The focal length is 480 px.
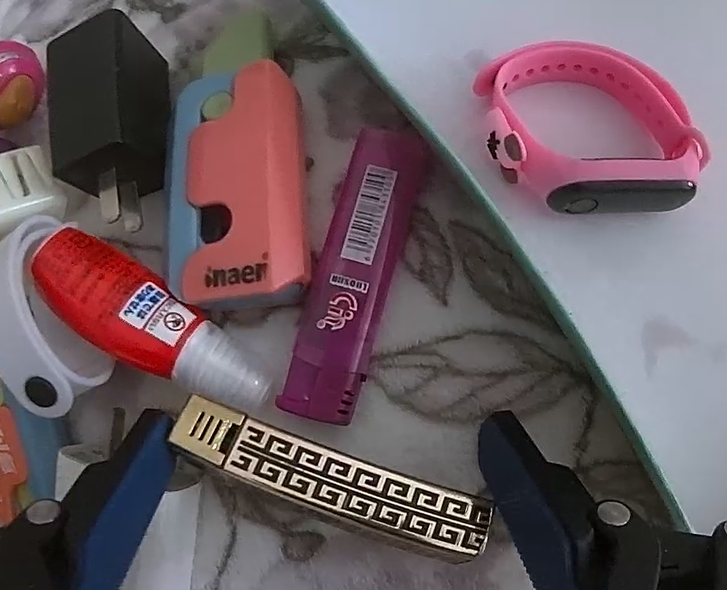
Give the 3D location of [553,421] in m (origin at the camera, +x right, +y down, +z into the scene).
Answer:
(0.052, 0.034, 0.119)

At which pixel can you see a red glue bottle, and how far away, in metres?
[136,306], 0.115 metres

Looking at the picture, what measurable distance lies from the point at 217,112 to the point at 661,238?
0.134 meters

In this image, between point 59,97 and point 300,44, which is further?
point 300,44

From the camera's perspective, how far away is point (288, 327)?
13.3 cm

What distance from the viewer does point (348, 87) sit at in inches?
5.57

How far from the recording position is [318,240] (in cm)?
13.5

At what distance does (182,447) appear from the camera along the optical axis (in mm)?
99

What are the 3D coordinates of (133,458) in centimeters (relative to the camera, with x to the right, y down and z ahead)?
(-4.5, 3.3, 8.3)

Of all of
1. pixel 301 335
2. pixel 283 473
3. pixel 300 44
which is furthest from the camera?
pixel 300 44

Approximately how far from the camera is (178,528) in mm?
112

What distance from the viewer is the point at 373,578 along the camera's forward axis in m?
0.119

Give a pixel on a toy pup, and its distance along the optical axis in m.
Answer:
(0, 96), 0.138 m

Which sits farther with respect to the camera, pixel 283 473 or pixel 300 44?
pixel 300 44

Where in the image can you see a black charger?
[109, 104]

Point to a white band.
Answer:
(4, 314)

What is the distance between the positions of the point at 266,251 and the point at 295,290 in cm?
1.3

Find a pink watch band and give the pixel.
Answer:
(594, 127)

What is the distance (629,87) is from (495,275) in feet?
0.234

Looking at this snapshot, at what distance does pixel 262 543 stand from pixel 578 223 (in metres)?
0.128

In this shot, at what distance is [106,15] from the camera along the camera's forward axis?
4.48 inches

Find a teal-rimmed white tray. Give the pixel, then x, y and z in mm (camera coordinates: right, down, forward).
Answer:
[586, 314], at (61, 5, 120)

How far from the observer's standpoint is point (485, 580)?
0.115 metres
